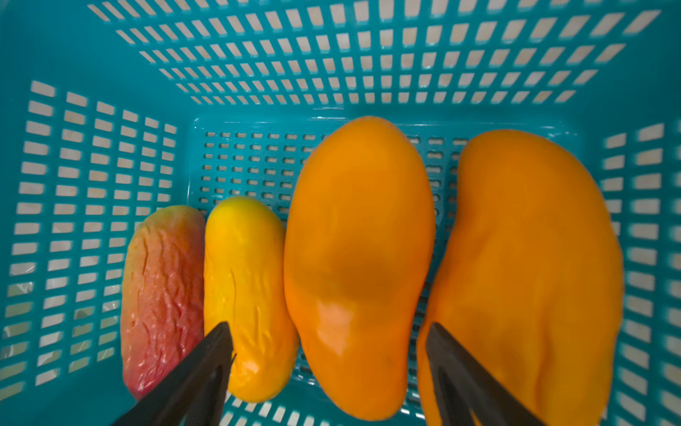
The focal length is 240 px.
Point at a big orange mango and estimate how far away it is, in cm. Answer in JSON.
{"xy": [360, 239], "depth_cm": 10.3}
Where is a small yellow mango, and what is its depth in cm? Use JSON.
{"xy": [243, 276], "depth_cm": 12.7}
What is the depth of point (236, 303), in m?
0.13
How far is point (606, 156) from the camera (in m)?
0.13
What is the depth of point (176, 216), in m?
0.16
